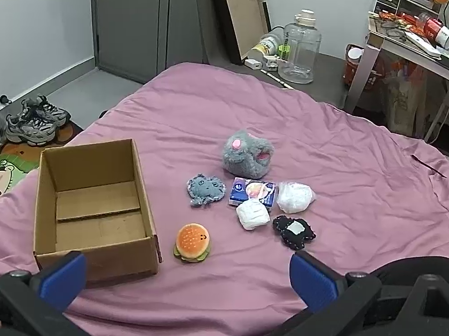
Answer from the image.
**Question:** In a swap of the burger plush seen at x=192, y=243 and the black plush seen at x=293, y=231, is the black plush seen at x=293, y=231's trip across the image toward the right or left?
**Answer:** left

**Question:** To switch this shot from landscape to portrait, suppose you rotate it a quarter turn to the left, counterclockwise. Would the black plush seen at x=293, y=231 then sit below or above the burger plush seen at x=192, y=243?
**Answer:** above

